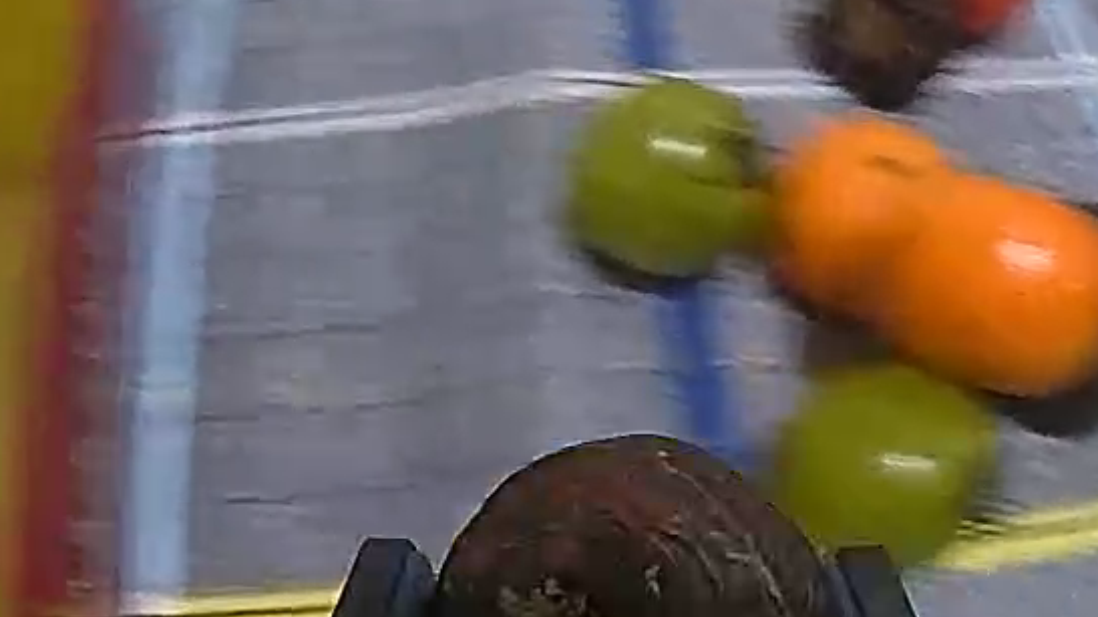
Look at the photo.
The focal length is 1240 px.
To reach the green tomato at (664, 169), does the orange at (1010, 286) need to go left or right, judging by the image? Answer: Left
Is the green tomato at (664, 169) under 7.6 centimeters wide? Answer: Yes
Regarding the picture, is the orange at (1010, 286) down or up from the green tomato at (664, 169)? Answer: Down
